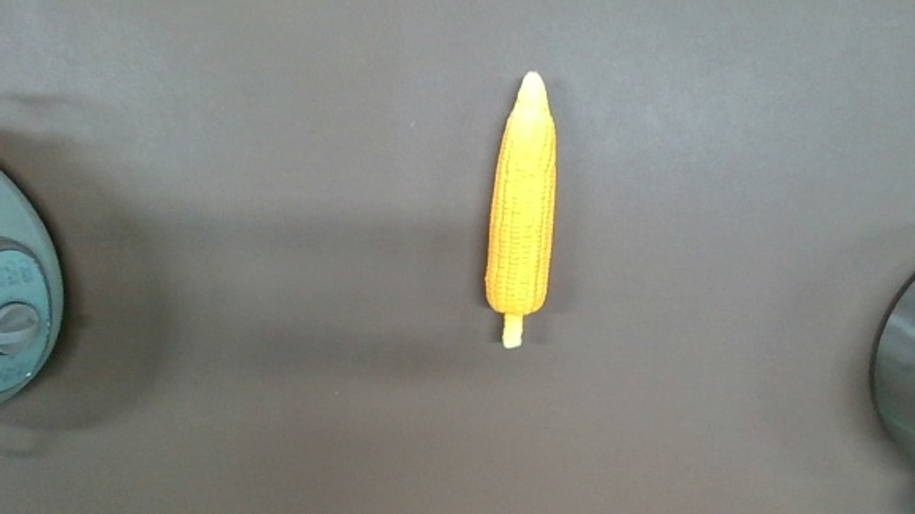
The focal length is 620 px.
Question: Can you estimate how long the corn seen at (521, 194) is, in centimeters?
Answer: 21.1 cm

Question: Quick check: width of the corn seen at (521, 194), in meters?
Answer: 0.051 m

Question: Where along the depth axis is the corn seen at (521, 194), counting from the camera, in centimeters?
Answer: 45.3 cm

